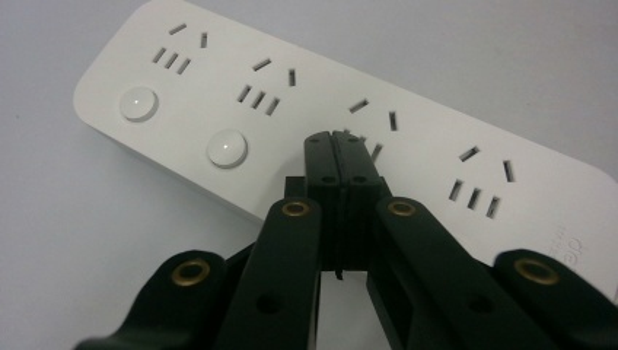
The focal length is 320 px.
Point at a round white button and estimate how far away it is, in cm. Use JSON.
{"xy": [137, 101], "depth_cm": 12.5}
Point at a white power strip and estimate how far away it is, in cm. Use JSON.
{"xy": [207, 94], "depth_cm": 12.5}
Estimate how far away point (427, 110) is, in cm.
11.5
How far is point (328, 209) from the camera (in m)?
0.082
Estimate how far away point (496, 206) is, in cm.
10.4
